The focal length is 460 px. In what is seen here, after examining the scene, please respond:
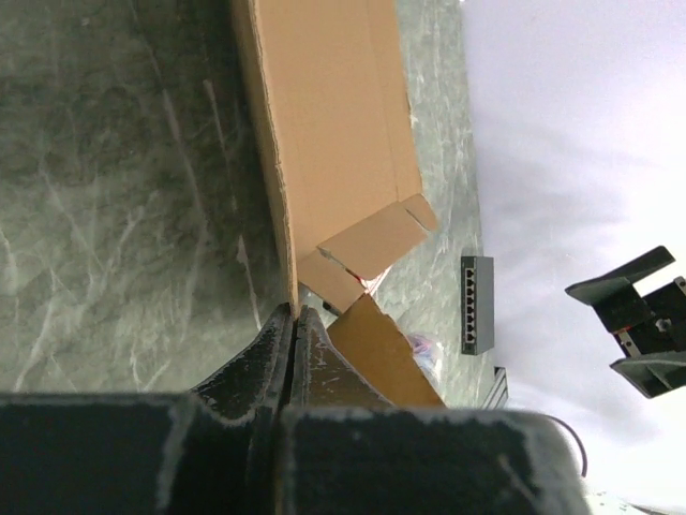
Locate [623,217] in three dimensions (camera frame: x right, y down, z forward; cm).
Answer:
(46.6, -6.7, 79.2)

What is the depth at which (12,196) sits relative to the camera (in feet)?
0.710

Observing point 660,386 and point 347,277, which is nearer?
point 347,277

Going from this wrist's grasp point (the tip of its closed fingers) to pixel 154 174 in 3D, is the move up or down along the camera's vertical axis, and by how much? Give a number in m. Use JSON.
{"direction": "up", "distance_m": 0.071}

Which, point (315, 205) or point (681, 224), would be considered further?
point (681, 224)

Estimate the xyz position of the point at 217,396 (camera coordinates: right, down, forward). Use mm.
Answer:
(-21, 23, 76)

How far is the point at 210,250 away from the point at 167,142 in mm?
78

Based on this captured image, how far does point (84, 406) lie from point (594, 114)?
891mm

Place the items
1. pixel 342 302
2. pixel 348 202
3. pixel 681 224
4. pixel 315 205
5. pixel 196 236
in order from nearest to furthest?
pixel 196 236 < pixel 342 302 < pixel 315 205 < pixel 348 202 < pixel 681 224

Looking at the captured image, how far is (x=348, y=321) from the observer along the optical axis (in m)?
0.360

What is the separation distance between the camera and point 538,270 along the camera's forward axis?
34.91 inches

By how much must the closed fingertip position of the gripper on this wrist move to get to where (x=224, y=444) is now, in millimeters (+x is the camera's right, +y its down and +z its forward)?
(3, -1, -105)

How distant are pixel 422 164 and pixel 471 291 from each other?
0.237 metres

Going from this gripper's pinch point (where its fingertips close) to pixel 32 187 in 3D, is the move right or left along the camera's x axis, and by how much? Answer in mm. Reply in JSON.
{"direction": "left", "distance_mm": 143}

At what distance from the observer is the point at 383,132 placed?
52.1 cm

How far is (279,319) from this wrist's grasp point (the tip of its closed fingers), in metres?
0.024

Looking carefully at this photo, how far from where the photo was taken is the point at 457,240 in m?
0.749

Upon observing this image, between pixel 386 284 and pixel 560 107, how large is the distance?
0.494 meters

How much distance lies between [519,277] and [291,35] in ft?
2.234

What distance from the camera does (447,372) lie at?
704mm

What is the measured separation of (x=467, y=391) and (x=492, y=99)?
1.693 feet

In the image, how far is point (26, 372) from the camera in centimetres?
22.0

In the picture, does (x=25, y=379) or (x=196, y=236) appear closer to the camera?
(x=25, y=379)

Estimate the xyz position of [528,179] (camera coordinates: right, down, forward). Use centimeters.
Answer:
(33.4, -14.0, 85.2)

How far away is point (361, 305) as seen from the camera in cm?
37.7

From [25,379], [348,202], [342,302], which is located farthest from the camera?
[348,202]

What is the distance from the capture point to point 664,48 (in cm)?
70.9
